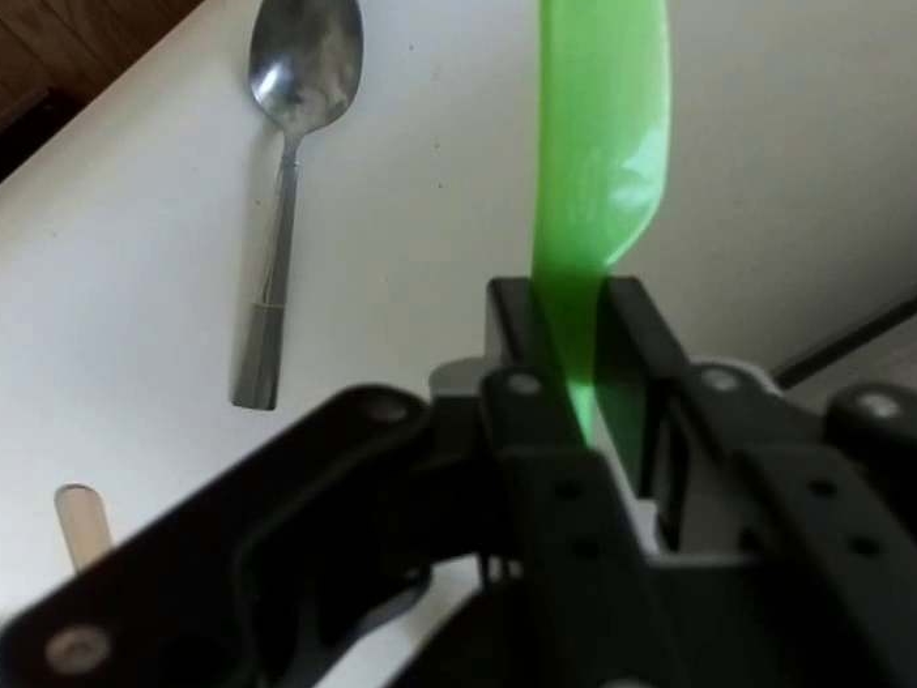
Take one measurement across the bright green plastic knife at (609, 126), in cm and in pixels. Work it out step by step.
Real size ~ 2.1 cm
Edge pixels: (539, 126), (671, 126)
Apparent size = 671 - 539 = 132 px
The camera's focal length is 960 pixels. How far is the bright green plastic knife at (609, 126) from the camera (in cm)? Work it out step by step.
Distance from the camera = focal length * real size / apparent size = 960 * 2.1 / 132 = 15.3 cm
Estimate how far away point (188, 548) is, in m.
0.095
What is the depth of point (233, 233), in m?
0.322
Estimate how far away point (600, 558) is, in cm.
8.8
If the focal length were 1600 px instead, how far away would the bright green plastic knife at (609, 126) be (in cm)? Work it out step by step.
Distance from the camera = focal length * real size / apparent size = 1600 * 2.1 / 132 = 25.5 cm
